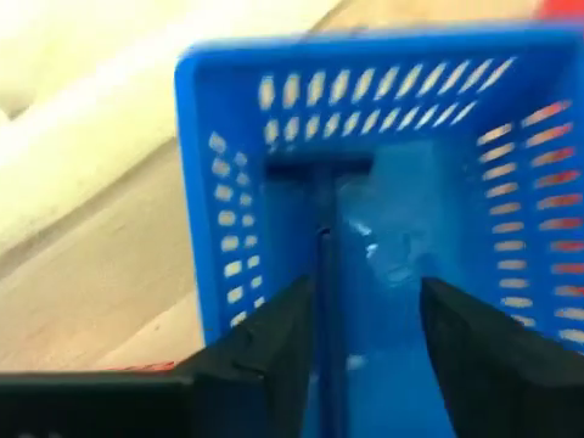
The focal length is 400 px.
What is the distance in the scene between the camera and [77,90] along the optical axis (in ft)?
0.516

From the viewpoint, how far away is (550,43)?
0.102 m

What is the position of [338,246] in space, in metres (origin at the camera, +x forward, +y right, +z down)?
(0.151, 0.018, 0.011)

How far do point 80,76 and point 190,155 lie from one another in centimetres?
9.1

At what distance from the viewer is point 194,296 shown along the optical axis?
0.504 ft

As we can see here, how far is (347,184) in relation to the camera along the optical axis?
154 millimetres

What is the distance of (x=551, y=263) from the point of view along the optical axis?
12.5cm

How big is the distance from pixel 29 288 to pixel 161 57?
3.89 inches

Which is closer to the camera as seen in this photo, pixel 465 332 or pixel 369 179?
pixel 465 332

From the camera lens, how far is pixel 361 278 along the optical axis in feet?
0.501

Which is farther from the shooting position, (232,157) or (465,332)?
(232,157)

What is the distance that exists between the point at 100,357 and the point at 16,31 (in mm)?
126

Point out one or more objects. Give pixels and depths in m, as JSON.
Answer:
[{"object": "blue basket", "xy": [223, 230], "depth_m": 0.104}, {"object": "thin dark T-shaped stick", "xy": [321, 207], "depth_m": 0.151}]

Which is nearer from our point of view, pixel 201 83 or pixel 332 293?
pixel 201 83

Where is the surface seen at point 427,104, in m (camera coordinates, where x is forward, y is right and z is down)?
(0.130, 0.046, -0.039)

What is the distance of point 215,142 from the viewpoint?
0.353 ft

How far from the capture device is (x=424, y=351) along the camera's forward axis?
0.499ft

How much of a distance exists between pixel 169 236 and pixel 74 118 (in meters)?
0.057
